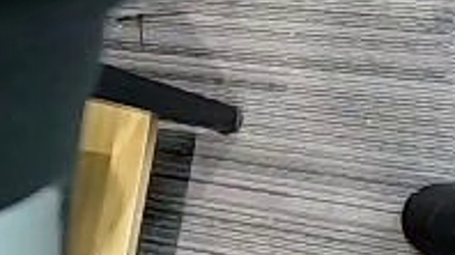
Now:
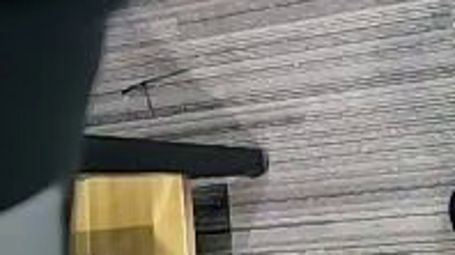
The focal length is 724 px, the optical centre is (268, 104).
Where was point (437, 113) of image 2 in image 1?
[415, 115]
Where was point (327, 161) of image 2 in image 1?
[298, 136]
